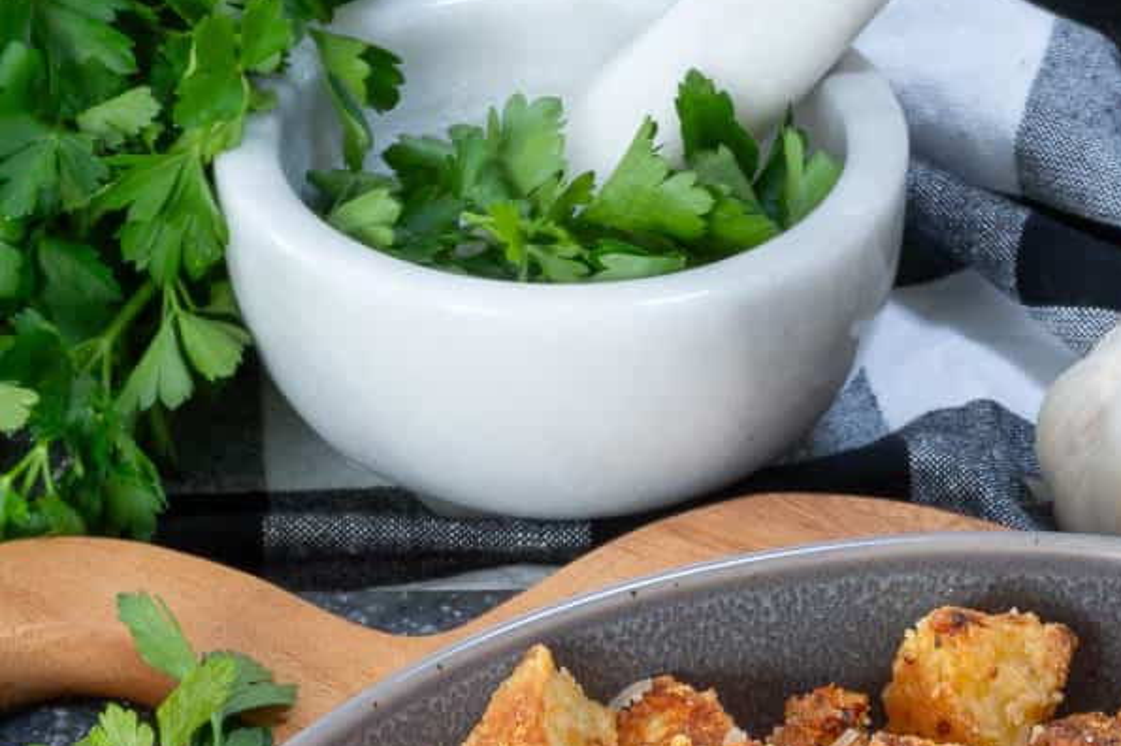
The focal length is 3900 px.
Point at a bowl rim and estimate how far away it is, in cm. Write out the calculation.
Location: (473, 292)
Edges: (215, 162), (899, 170)
Span in the image = √((899 − 215)² + (170 − 162)²) = 684 px
Actual span ≈ 11.2 cm
Depth = focal length × actual span / span in the image = 3900 × 11.2 / 684 = 63.9 cm
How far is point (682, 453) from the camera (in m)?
0.648
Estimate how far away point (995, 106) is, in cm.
71.8
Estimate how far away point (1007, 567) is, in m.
0.556
